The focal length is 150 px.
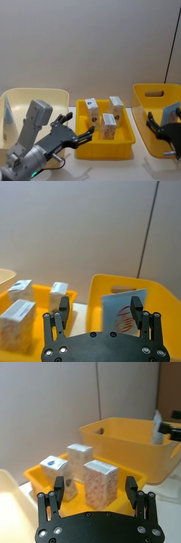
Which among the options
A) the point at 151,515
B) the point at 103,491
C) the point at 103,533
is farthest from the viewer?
the point at 103,491

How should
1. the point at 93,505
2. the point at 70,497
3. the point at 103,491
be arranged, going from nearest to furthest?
the point at 103,491 < the point at 93,505 < the point at 70,497

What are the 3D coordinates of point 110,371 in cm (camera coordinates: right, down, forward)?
(7.7, -31.0, 56.4)

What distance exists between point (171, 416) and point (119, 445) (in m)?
0.141

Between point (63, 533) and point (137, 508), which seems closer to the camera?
point (63, 533)

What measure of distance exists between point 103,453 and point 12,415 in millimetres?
277

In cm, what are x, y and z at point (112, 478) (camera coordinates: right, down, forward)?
(4.2, 5.0, 28.2)

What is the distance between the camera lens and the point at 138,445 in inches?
14.05

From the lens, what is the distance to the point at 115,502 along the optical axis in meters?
0.243

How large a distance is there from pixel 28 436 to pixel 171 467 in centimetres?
41.7

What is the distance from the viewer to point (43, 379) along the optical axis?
15.91 inches

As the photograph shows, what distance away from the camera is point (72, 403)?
1.596ft

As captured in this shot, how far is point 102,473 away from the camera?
271 millimetres

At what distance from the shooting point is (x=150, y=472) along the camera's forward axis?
14.78 inches

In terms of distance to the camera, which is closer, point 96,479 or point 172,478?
point 96,479

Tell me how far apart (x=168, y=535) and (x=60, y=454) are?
0.373 m

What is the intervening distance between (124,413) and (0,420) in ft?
1.669

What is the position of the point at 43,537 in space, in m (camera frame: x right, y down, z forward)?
(-0.037, 0.066, 0.114)

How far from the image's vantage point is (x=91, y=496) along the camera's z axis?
0.313 metres

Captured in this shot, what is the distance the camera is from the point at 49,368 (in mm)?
408

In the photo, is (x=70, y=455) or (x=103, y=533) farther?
(x=70, y=455)

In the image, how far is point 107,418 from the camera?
61.2 centimetres
